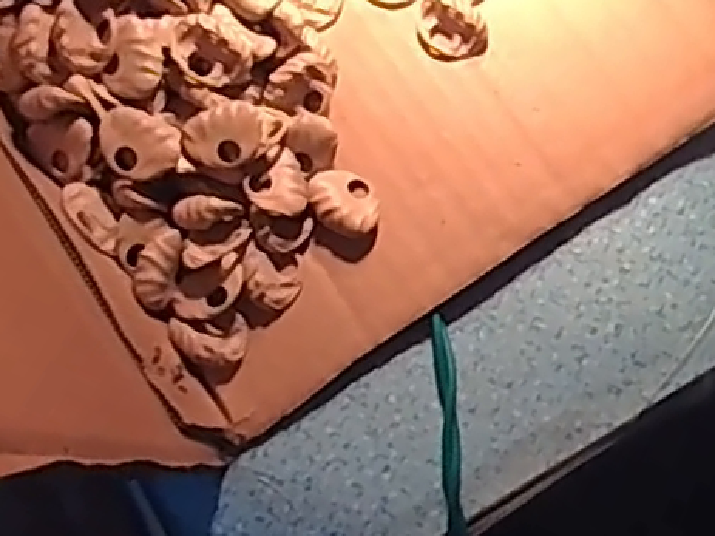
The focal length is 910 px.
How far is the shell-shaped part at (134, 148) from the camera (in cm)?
26.9
